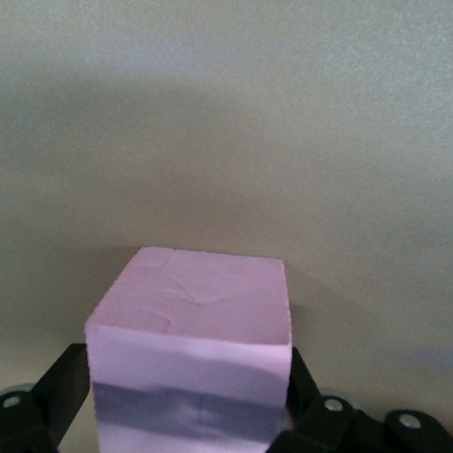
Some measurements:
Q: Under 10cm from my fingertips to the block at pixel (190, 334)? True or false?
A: true
